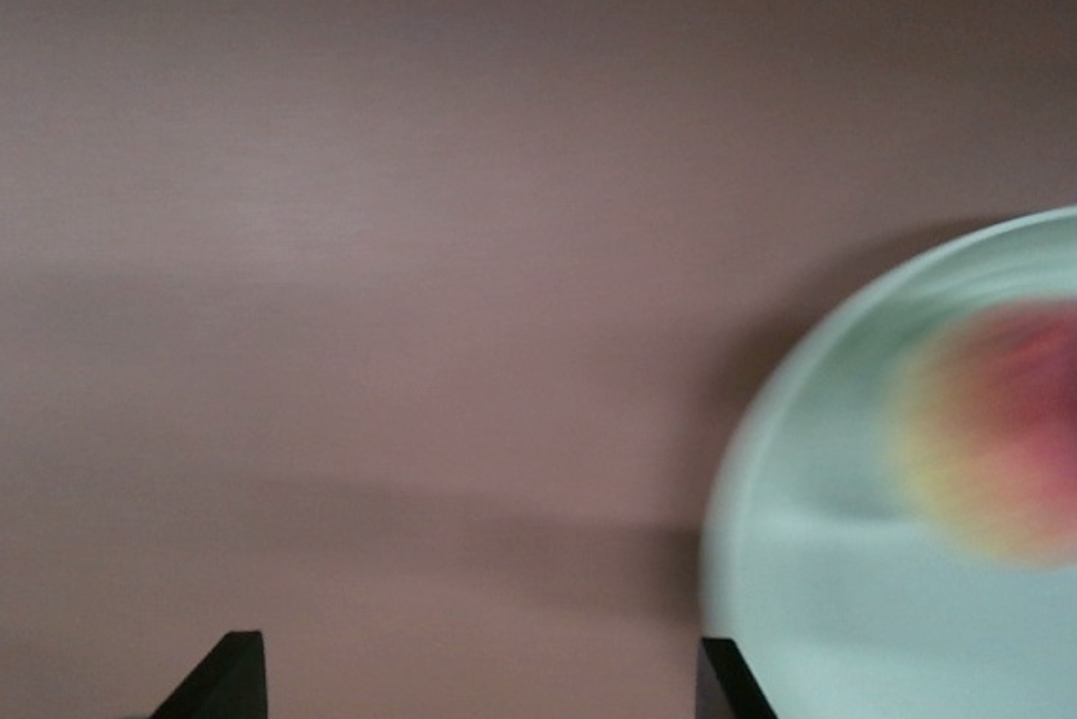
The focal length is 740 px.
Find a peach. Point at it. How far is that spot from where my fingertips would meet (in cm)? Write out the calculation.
Where the fingertips would meet: at (487, 653), depth ≈ 16.4 cm
Peach: at (1013, 410), depth ≈ 23.6 cm
Forward = object depth − fingertip depth = 23.6 − 16.4 = 7.2 cm
Right of the fingertips ≈ 16.6 cm
Down from the fingertips ≈ -5.2 cm
Distance = √(forward² + right² + down²) = √(7.2² + 16.6² + (-5.2)²) = 18.8 cm
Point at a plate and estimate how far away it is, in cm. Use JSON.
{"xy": [945, 657], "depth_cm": 25.2}
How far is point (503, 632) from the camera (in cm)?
28.3
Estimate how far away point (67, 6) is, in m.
0.270
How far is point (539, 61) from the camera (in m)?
0.248
